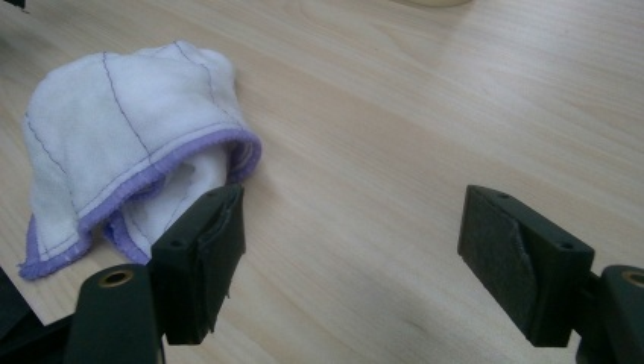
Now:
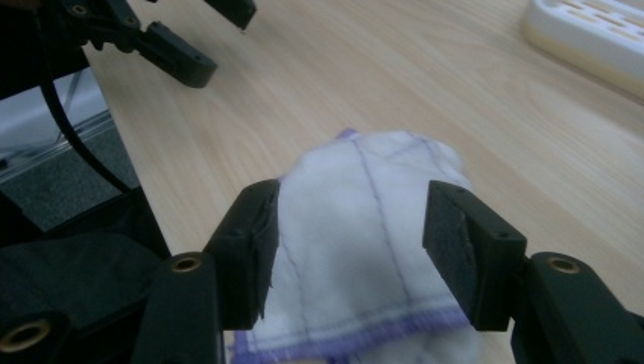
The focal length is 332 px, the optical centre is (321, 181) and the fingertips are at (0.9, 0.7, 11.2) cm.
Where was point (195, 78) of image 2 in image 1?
out of view
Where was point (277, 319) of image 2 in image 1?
[64, 224]
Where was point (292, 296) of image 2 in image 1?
[66, 194]
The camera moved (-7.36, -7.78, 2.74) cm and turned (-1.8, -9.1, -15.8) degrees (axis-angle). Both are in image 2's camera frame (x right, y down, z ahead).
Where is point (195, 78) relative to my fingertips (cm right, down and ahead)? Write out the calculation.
Same point in image 1: out of view, so can't triangulate
Depth by eye ≈ 18.2 cm
Right of the camera ≈ -7.0 cm
Down from the camera ≈ -5.8 cm
Offset = (right, down, depth) - fingertips = (-7.0, -5.8, 18.2) - (0.9, 0.7, 11.2) = (-7.9, -6.5, 7.0) cm
Between the fingers? no
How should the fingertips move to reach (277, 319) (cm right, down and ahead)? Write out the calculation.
Same point in image 1: (64, 224)
Lens distortion: small
With the camera's turn undone = (64, 224) rotated by (1.8, 9.1, 15.8) degrees = (139, 152)
Parallax in y = 152 - 319 = -167 px
Pixels from centre = 152 - 181 = -29 px
Depth = (focal length · move down - pixels from centre · move ahead) / parallax = (332 · (-7.78) - (-29) · 2.74) / (-167) = (-2582.96 - (-79.46)) / (-167) = -2503.5 / (-167) = 15.0 cm
Right of the camera = (x - centre x) · depth / focal length = (277 - 321) · 15.0 / 332 = -2.0 cm
Down from the camera = (y - centre y) · depth / focal length = (319 - 181) · 15.0 / 332 = 6.2 cm
Offset = (right, down, depth) - fingertips = (-2.0, 6.2, 15.0) - (0.9, 0.7, 11.2) = (-2.9, 5.5, 3.8) cm
Between the fingers? no
